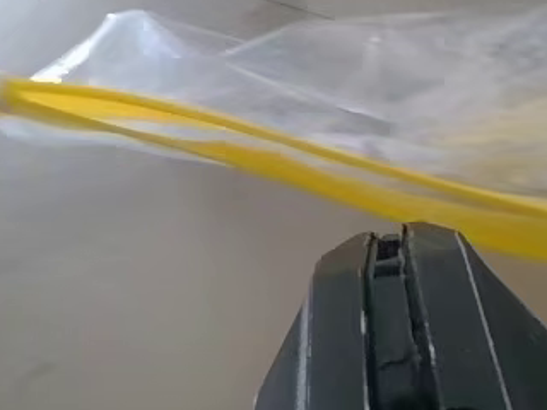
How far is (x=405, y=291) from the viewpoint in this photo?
75 mm

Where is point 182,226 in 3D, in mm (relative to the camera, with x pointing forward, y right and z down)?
(230, -30, 7)

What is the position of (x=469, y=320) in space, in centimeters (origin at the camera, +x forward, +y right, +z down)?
(6.8, 2.0, 1.2)

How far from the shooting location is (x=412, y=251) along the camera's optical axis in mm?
78

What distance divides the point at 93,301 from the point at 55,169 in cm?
6.7

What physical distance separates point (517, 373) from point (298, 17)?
0.251m

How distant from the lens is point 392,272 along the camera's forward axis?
79mm

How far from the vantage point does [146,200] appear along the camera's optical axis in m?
0.241

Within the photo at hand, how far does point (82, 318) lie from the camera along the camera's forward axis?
0.705 ft

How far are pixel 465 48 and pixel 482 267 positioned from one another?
0.545 ft

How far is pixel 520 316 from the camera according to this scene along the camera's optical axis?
0.226ft

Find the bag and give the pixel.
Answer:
(472, 118)

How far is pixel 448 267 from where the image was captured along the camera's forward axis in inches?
2.95

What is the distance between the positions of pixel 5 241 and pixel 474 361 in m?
0.212

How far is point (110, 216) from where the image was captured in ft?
0.788
